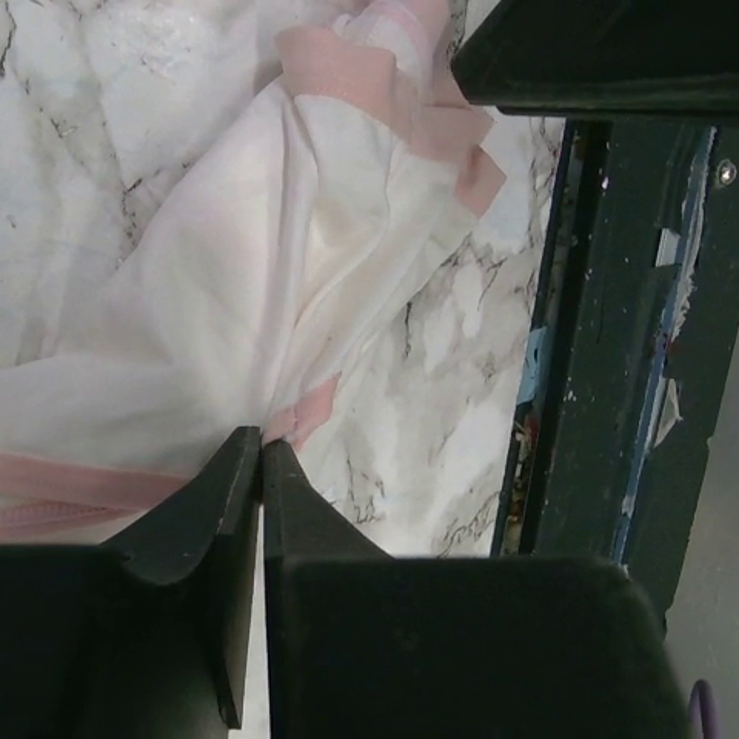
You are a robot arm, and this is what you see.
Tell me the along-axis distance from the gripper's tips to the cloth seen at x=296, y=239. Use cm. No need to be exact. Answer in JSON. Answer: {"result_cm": 4}
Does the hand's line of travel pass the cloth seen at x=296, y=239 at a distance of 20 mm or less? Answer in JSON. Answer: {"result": false}
